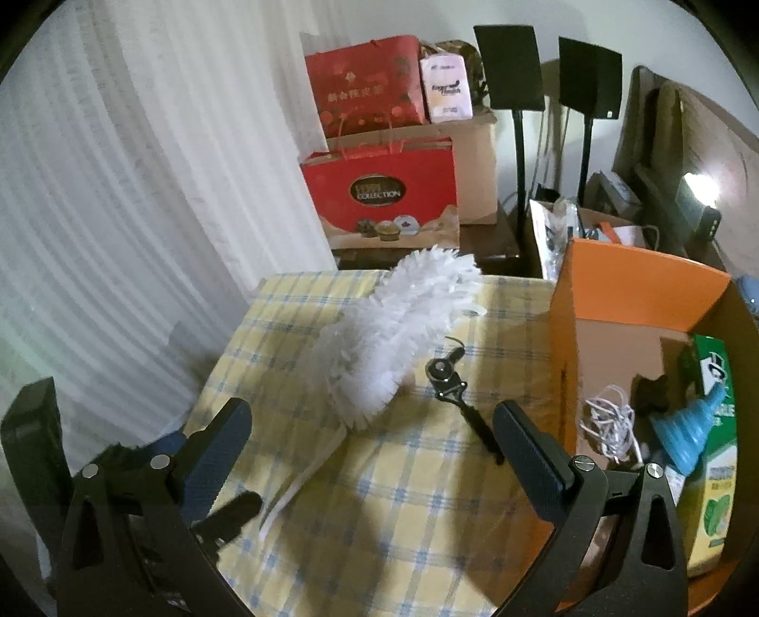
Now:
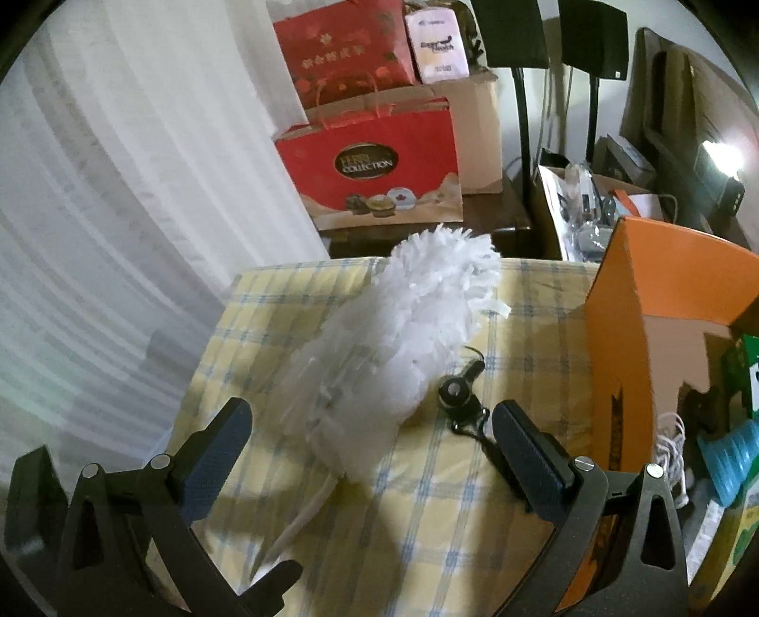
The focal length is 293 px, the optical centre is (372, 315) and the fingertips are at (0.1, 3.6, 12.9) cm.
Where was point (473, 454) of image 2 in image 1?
[453, 416]
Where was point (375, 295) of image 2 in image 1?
[383, 293]
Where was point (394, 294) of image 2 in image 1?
[398, 292]
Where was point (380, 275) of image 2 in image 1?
[388, 278]
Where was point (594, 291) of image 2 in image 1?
[554, 299]
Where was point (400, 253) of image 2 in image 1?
[404, 264]
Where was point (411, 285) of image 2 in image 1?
[411, 286]
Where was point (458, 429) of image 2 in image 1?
[441, 397]
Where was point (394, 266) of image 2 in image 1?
[399, 273]
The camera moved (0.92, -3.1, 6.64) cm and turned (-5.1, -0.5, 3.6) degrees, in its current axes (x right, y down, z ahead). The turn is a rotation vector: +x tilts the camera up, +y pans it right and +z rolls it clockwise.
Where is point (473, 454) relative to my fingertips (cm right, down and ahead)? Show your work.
Same point in image 1: (453, 416)
Lens distortion: too large to triangulate
Depth: about 16.6 cm
Right of the camera: about 6.5 cm
Down from the camera: about 9.0 cm
From the fingertips = (right, down, depth) - fingertips = (6.5, 9.0, 16.6) - (0.1, 3.6, 12.9) = (6.4, 5.4, 3.7) cm
Between the fingers? no
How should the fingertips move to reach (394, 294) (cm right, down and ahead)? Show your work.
Same point in image 1: (398, 292)
Lens distortion: small
With the camera's turn undone = (398, 292) rotated by (5.1, 0.5, -3.6) degrees = (399, 264)
Shift in y = 264 - 294 = -30 px
Pixels from centre = 264 - 315 = -51 px
Depth = (focal length * move down - pixels from centre * move ahead) / shift = (293 * (-3.1) - (-51) * 6.64) / (-30) = (-908.3 - (-338.64)) / (-30) = -569.66 / (-30) = 19.0 cm
Right of the camera = (x - centre x) * depth / focal length = (394 - 372) * 19.0 / 293 = 1.4 cm
Down from the camera = (y - centre y) * depth / focal length = (294 - 315) * 19.0 / 293 = -1.4 cm
From the fingertips = (right, down, depth) - fingertips = (1.4, -1.4, 19.0) - (0.1, 3.6, 12.9) = (1.3, -5.0, 6.1) cm
Between the fingers? no
